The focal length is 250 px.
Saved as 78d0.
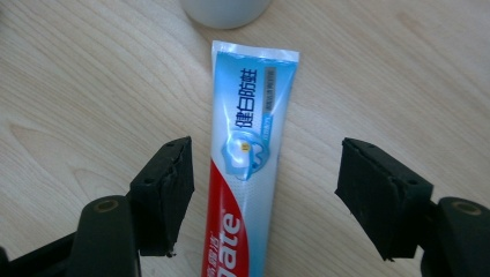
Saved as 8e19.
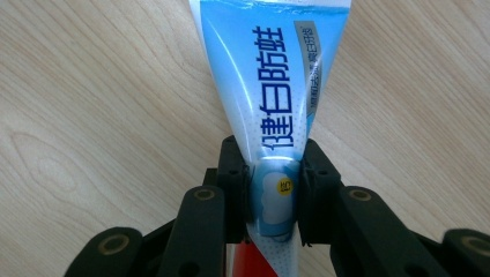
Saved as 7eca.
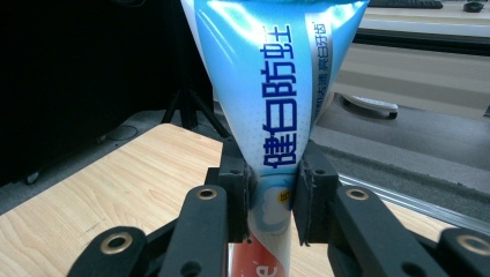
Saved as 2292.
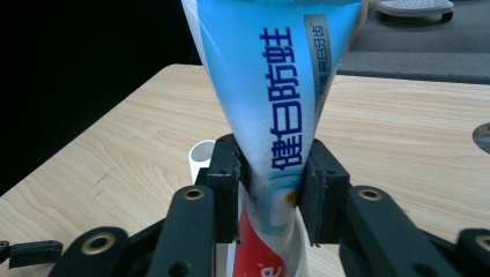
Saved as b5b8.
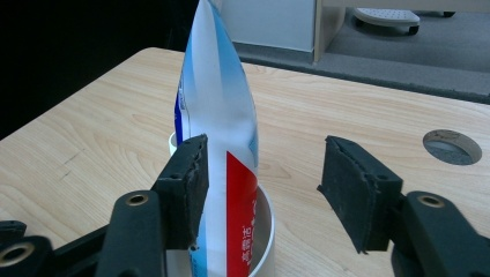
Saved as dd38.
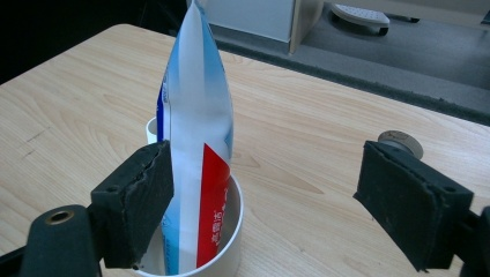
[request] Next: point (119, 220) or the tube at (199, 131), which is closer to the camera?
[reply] point (119, 220)
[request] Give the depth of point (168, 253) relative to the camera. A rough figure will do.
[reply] ~15 centimetres
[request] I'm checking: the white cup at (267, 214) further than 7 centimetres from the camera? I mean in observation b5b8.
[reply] yes
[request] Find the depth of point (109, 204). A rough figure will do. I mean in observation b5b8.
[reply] ~27 centimetres
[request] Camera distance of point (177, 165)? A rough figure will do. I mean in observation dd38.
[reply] ~13 centimetres
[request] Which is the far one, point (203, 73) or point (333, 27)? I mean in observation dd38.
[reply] point (333, 27)
